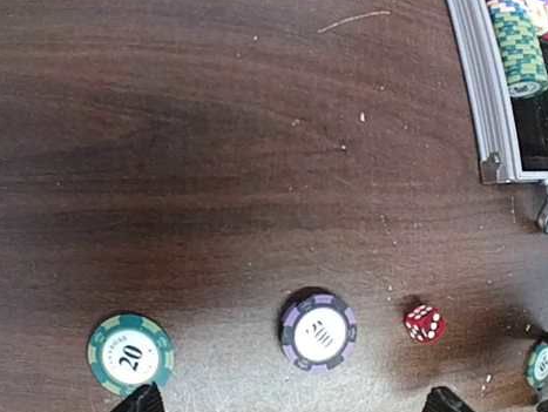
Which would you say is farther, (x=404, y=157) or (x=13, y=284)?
(x=404, y=157)

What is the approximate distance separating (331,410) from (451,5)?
0.882ft

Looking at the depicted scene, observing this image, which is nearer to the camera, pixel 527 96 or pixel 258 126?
pixel 258 126

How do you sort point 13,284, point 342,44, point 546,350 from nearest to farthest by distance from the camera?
point 13,284
point 342,44
point 546,350

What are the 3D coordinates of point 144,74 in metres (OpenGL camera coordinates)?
(-0.062, 0.063, -0.177)

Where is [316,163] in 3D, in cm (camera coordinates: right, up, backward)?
(2.1, 2.1, -19.8)

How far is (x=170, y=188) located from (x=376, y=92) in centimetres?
12.4

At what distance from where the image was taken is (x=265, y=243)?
0.188 m

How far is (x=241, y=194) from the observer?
186mm

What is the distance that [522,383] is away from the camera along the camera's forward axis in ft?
0.767

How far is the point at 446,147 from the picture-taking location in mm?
224

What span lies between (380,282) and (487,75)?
0.143 m

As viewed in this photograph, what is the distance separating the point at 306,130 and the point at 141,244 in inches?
3.87

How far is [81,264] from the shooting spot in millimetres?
163

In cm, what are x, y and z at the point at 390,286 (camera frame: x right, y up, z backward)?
(6.3, -4.4, -20.5)

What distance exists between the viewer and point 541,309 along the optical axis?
9.56 inches

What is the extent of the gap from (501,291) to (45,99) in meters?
0.291

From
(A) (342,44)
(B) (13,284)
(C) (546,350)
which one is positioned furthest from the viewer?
(C) (546,350)

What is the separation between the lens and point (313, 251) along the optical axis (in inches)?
7.64

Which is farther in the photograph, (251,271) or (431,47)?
(431,47)

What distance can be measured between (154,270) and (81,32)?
0.402ft

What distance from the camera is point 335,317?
0.188 meters

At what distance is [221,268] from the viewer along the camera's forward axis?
0.181m
